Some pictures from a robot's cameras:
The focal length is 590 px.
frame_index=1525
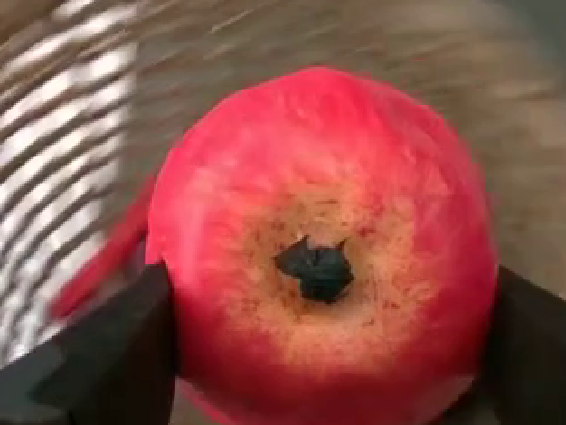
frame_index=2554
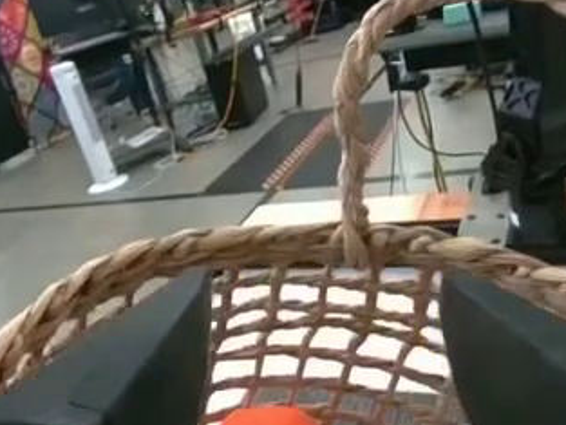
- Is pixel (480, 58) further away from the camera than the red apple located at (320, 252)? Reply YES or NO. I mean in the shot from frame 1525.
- YES
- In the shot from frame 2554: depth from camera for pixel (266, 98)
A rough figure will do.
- 466 centimetres
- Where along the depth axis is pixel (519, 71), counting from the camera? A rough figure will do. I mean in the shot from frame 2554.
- 50 centimetres
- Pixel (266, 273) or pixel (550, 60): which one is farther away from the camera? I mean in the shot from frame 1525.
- pixel (550, 60)
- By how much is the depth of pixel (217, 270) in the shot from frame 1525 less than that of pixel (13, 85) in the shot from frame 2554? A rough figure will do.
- 475 centimetres
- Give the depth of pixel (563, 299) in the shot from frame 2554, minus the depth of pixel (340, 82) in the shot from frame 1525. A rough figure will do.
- 12 centimetres
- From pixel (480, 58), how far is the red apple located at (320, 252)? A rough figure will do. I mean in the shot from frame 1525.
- 12 centimetres
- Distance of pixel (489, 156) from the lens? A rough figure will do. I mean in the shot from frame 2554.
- 57 centimetres
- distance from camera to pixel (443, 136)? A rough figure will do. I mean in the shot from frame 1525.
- 10 centimetres
